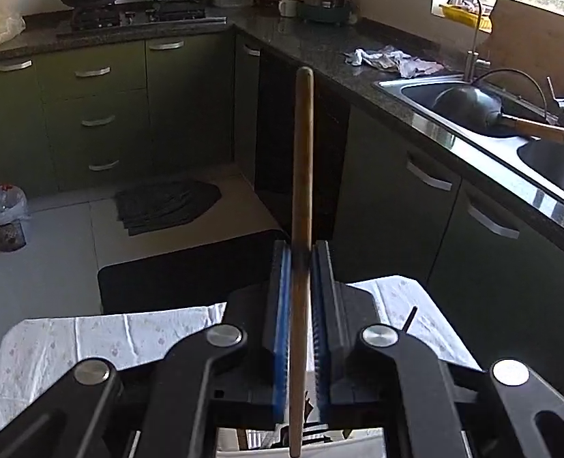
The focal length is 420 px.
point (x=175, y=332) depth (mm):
511
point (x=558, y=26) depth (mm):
925
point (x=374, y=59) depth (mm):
1214
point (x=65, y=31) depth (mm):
1463
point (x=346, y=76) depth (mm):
1093
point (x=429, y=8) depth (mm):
1358
